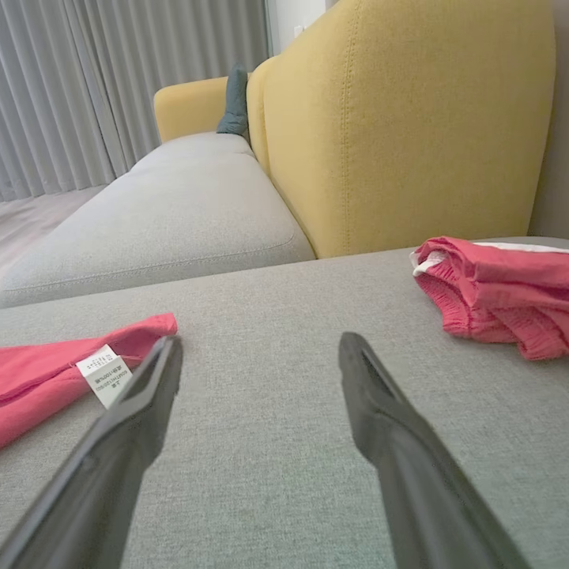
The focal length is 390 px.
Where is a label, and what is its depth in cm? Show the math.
Position in the image: (103, 373)
Edges: (90, 387), (125, 363)
Size in pixels = sqrt((125 - 90)^2 + (387 - 363)^2) = 42 px
Physical size ≈ 2.6 cm
Distance = focal length * physical size / size in pixels = 390 * 2.6 / 42 = 24.1 cm
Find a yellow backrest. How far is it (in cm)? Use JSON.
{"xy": [404, 118], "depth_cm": 49.3}
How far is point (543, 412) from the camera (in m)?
0.21
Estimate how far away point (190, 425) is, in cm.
23.4
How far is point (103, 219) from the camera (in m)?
0.80
